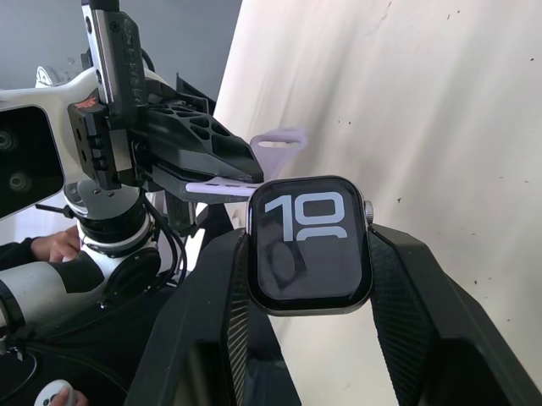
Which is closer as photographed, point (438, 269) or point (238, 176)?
point (438, 269)

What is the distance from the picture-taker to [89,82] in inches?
6.01

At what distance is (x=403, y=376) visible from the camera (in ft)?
0.225

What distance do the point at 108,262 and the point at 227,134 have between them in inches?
9.69

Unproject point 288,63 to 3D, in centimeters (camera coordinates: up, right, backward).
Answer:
(13.8, 1.8, -33.1)

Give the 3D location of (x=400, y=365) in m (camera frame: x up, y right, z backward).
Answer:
(-0.035, 0.028, -0.070)

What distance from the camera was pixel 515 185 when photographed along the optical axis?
0.115m

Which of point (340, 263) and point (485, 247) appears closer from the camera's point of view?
point (340, 263)

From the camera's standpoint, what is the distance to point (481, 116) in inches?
5.15

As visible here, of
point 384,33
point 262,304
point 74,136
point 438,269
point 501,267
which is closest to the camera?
point 438,269

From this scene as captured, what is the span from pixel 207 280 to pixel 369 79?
176 millimetres

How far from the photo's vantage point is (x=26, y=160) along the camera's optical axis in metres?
0.144

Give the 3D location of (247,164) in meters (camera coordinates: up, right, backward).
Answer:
(0.014, -0.008, -0.123)

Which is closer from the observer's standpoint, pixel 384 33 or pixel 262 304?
pixel 262 304

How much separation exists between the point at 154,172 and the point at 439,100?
131 mm

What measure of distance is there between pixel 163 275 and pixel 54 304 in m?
0.097

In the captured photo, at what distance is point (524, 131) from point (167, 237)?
1.029 ft

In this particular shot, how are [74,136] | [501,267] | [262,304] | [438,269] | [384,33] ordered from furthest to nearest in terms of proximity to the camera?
[384,33], [74,136], [501,267], [262,304], [438,269]

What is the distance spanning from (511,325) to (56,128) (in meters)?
0.194

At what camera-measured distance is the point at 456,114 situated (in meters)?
0.142

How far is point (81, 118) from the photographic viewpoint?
0.138m

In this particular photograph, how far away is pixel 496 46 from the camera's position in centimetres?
12.9

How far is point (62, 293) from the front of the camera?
0.960 ft
